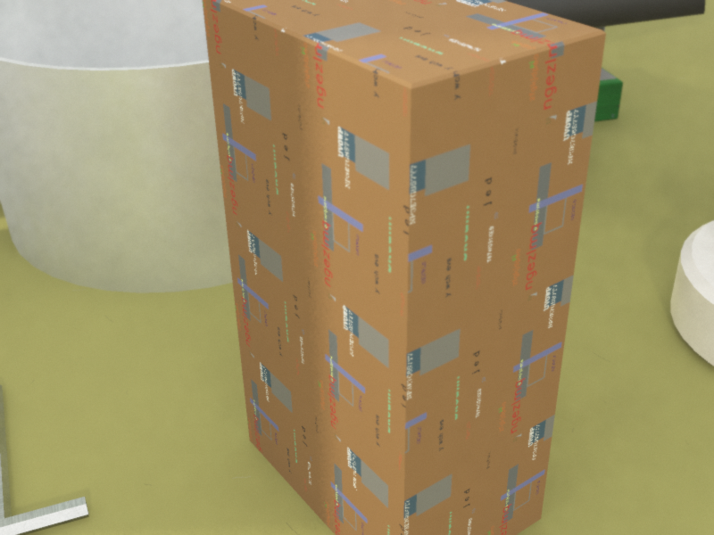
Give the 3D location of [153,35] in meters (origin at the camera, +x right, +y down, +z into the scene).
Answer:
(-0.128, -0.147, 0.562)

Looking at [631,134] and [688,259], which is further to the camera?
[631,134]

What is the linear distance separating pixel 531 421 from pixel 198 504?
0.411ft

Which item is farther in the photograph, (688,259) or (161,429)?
(688,259)

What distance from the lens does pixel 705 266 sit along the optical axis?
1.266 ft

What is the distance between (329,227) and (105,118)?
18.9 cm

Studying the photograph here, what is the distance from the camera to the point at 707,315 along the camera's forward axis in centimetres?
37.3

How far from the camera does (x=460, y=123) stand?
20.3 cm

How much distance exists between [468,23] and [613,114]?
415mm

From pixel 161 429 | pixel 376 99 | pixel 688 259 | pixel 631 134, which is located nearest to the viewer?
pixel 376 99

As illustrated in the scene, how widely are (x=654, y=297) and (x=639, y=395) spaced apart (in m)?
0.077

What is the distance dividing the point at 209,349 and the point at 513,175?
8.45 inches

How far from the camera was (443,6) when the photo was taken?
239mm

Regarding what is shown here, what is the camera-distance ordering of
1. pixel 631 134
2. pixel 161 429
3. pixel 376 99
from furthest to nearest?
pixel 631 134 > pixel 161 429 > pixel 376 99

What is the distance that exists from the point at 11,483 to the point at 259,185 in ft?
0.521

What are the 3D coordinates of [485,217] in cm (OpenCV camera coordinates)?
(3.2, -1.3, 22.2)

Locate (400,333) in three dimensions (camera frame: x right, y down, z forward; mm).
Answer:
(11, 17, 226)

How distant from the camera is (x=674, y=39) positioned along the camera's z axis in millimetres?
760

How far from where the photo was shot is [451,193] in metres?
0.211

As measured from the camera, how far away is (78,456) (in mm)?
342

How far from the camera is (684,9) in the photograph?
39.2 cm

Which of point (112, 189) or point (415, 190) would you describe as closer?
point (415, 190)

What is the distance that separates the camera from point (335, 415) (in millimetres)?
275
